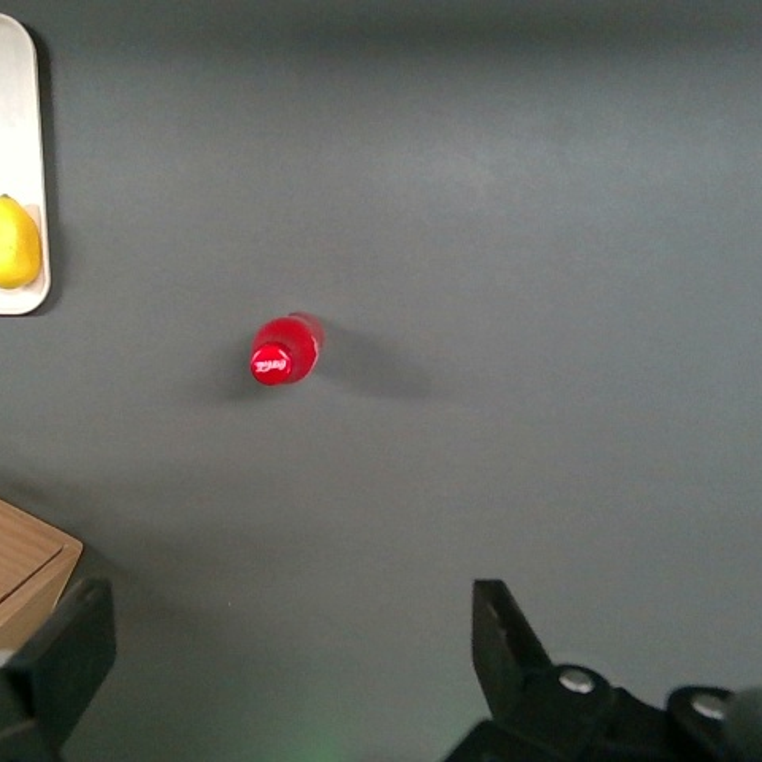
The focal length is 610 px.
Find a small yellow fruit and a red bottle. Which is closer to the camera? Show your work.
Small yellow fruit: at (5, 234), depth: about 54.1 cm
Red bottle: at (288, 342), depth: about 43.8 cm
Compare the depths: 43.8 < 54.1
Closer: red bottle
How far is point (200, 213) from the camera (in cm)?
58.0
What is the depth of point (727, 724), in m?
0.088
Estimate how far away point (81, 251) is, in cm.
58.8
